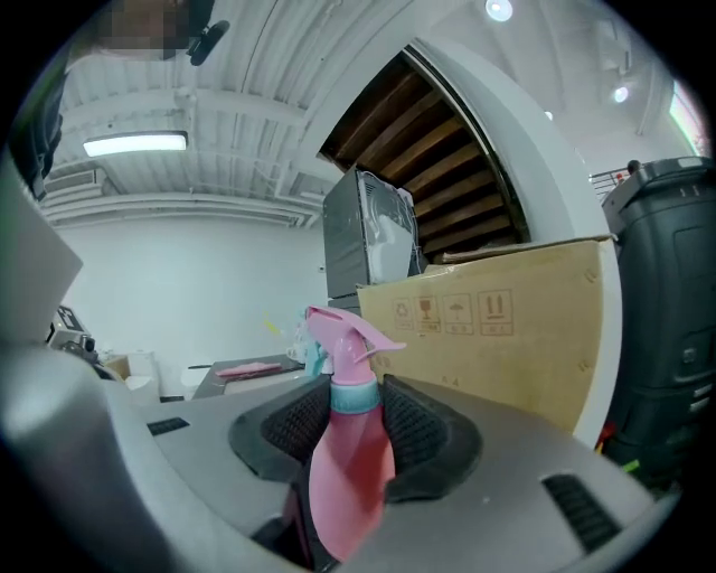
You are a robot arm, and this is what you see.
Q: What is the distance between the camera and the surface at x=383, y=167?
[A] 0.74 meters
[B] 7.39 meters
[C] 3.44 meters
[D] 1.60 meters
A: [D] 1.60 meters
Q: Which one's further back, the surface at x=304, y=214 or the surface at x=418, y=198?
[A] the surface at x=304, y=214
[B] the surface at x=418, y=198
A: [A] the surface at x=304, y=214
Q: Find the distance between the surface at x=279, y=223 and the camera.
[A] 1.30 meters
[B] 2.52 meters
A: [B] 2.52 meters
